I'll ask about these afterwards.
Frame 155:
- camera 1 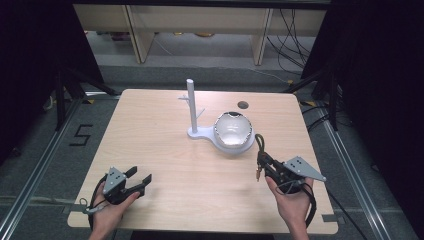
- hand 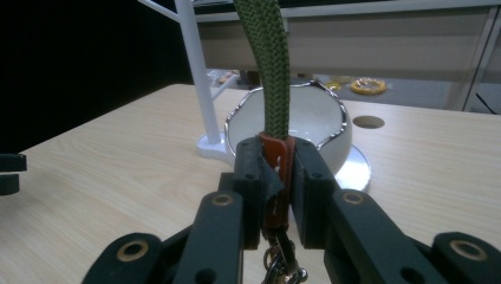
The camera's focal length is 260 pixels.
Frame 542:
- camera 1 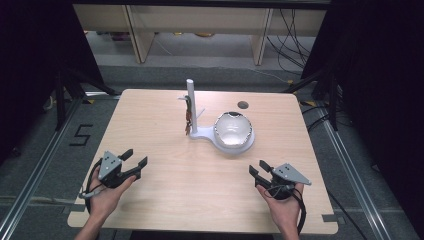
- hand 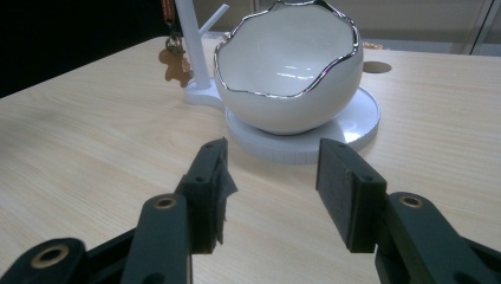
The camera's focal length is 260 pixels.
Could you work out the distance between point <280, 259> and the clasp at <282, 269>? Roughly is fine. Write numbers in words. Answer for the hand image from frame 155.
three millimetres
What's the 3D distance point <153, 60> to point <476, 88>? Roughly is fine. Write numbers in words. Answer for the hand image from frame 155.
one thousand six hundred forty-nine millimetres
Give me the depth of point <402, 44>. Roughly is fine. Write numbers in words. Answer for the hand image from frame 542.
one thousand four hundred thirty-eight millimetres
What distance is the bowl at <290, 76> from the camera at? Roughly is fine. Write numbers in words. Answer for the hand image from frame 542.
two hundred seventy-four millimetres
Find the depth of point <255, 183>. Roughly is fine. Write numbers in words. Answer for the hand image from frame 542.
two hundred twenty-one millimetres
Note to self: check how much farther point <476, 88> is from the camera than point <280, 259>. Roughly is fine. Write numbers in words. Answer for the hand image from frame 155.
one thousand one hundred ninety-three millimetres
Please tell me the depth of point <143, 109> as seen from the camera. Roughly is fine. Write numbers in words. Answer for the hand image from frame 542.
three hundred fifty-one millimetres
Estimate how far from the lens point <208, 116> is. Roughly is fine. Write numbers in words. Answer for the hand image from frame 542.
three hundred nineteen millimetres
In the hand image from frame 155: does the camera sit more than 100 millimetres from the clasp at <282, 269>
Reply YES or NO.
NO
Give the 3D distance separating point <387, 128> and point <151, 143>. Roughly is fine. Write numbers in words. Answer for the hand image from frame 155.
three hundred eighty-nine millimetres
